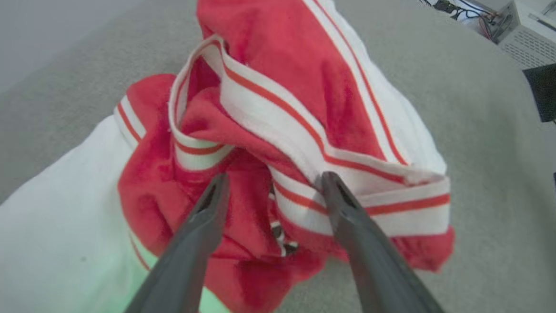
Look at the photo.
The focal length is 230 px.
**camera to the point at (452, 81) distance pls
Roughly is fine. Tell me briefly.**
Estimated at 236 millimeters.

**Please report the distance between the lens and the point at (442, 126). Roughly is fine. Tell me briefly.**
200 millimeters from the camera.

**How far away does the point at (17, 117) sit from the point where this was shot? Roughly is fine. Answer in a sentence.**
It's roughly 143 millimeters from the lens.

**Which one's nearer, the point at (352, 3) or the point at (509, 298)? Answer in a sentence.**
The point at (509, 298) is closest.

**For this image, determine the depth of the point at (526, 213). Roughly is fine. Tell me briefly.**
186 millimeters, roughly.

